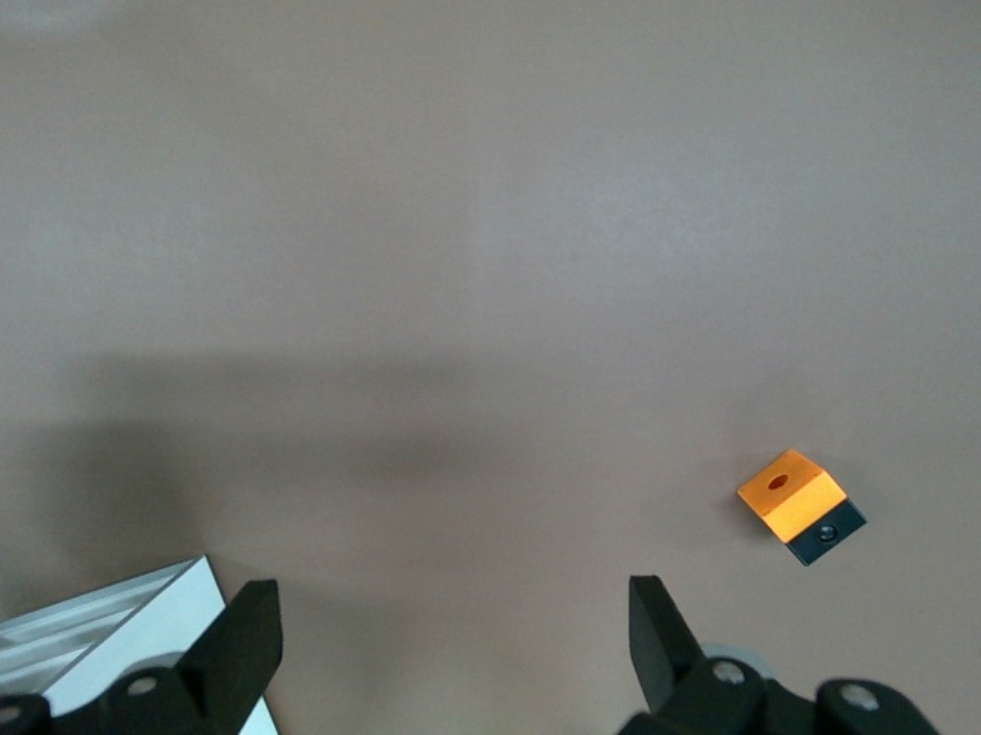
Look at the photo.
For my lab report, what is the width of the orange-yellow button seen at (x=794, y=490)? Reply in plain English. -> Around 7.0cm, I'd say.
What is the depth value of the orange-yellow button seen at (x=794, y=490)? Reply in plain English. -> Around 54.2cm.
